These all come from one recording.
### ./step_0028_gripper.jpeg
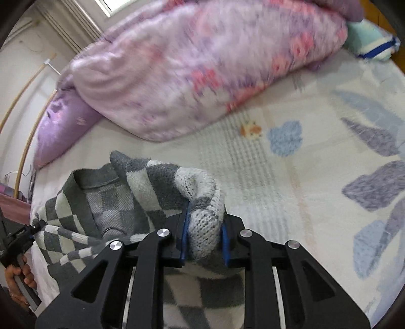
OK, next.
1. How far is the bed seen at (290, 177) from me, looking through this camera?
About 23.1 centimeters from the camera.
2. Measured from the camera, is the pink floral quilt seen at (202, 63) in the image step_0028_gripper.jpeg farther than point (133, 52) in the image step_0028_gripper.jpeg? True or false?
False
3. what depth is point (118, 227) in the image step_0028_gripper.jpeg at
About 24.1 centimeters from the camera.
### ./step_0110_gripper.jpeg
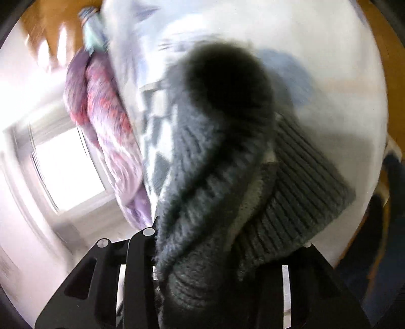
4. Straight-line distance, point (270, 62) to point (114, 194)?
Close to 354.0 centimeters.
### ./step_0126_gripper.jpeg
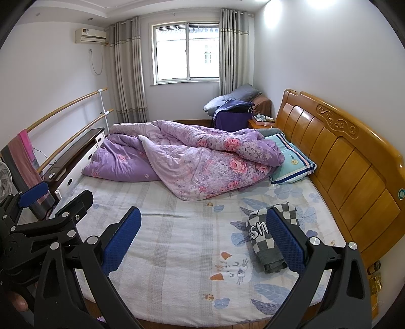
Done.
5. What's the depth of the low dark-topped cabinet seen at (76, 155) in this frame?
Looks like 168.9 centimeters.
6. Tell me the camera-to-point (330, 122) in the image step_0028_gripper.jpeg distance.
It's roughly 23.4 centimeters from the lens.
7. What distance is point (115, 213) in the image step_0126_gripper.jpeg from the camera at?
Its depth is about 83.7 centimeters.
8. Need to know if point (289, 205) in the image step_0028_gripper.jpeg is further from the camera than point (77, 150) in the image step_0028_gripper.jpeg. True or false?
False
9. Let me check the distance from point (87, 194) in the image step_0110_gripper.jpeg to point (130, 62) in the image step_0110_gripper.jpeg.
345.7 centimeters
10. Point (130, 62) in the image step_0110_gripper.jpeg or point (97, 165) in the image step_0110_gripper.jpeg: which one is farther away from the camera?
Point (97, 165) in the image step_0110_gripper.jpeg is deeper.
